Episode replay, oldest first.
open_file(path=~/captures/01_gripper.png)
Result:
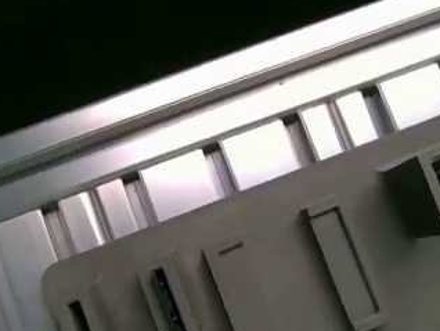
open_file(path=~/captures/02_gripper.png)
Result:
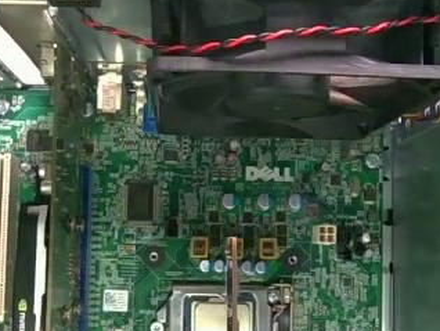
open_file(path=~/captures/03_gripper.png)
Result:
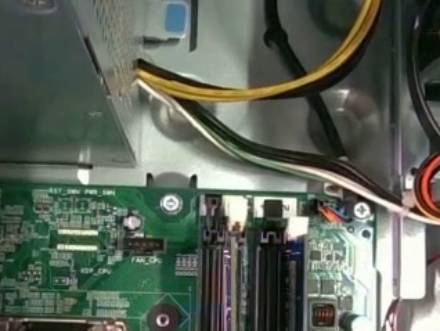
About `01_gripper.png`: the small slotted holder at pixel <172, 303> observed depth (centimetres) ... 21.5
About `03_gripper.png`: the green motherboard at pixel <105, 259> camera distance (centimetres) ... 20.1
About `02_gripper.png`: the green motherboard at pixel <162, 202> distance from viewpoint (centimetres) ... 29.5
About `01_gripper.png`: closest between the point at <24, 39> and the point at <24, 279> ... point at <24, 279>
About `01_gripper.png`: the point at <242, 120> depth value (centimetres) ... 25.7
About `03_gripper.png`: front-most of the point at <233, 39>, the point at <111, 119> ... point at <111, 119>
